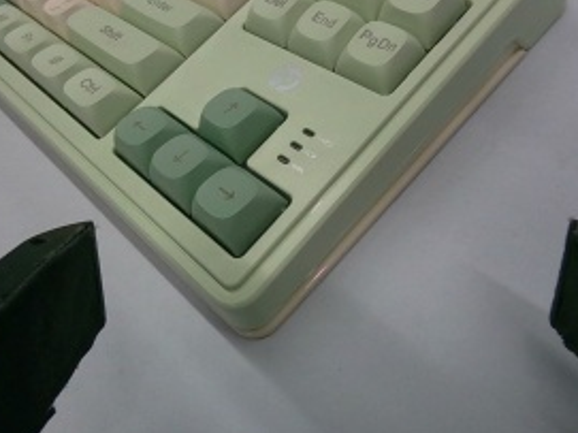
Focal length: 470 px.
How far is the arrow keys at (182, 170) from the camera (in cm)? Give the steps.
Real size ≈ 1.6 cm
Opposite edges: (165, 191), (205, 144)
Size in pixels = √((205 - 165)² + (191 - 144)²) = 62 px
Distance = focal length × real size / size in pixels = 470 × 1.6 / 62 = 12.1 cm
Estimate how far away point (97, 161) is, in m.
0.14
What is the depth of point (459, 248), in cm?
12.1
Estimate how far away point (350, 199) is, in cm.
11.4
